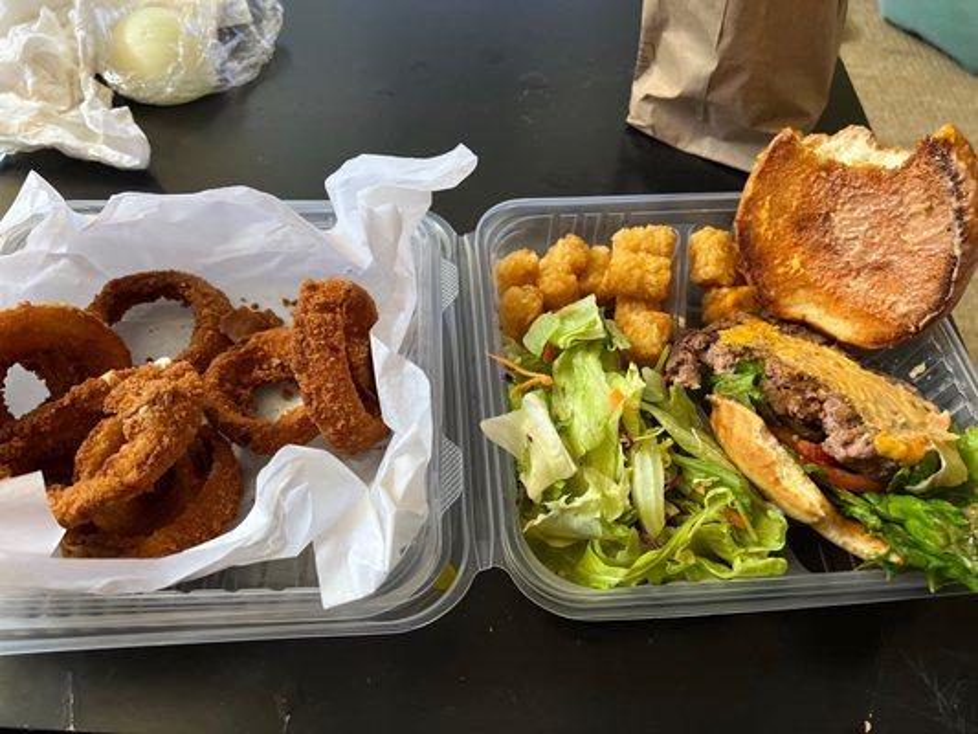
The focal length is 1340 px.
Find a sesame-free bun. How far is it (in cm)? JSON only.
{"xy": [861, 232], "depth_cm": 58.2}
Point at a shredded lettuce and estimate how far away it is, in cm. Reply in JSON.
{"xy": [626, 467], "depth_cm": 54.5}
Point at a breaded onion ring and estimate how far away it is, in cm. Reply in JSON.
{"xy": [171, 507], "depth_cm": 53.2}
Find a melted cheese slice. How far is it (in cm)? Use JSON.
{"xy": [857, 388], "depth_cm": 54.6}
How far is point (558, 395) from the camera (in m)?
0.56
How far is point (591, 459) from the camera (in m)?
0.55
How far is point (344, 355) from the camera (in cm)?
54.3
